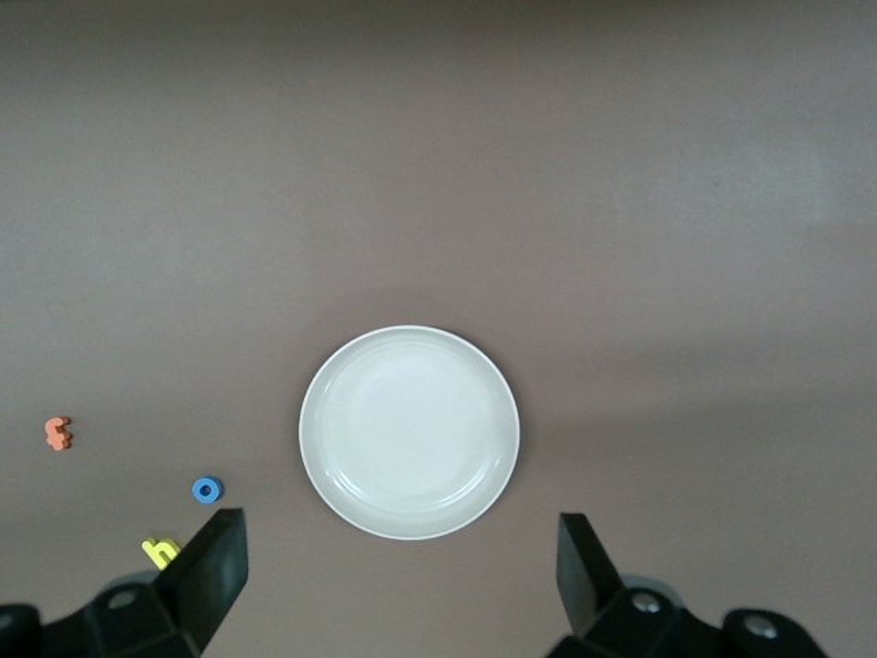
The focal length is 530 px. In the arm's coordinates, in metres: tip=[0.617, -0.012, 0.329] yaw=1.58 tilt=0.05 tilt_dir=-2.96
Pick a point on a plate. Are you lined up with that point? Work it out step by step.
Plate: at (409, 428)
Going straight down, the gripper lands at: (429, 371)
Error right in the picture ≈ -0.020 m
Error up in the picture ≈ -0.054 m
Picture right, in the arm's axes = (cos(yaw), sin(yaw)) = (cos(1.58), sin(1.58)) = (-0.009, 1.000)
Picture up, in the arm's axes = (-sin(yaw), cos(yaw)) = (-1.000, -0.009)
Move = error right * picture right + error up * picture up = -0.020 * (-0.009, 1.000) + (-0.054) * (-1.000, -0.009) = (0.054, -0.020) m
Goal = tip + move = (0.617, -0.012) + (0.054, -0.020) = (0.671, -0.032) m
Length of the move = sqrt(0.054^2 + (-0.020)^2) = 0.058 m
Lined up (within 0.02 m)? 0.058 >= 0.02, so no
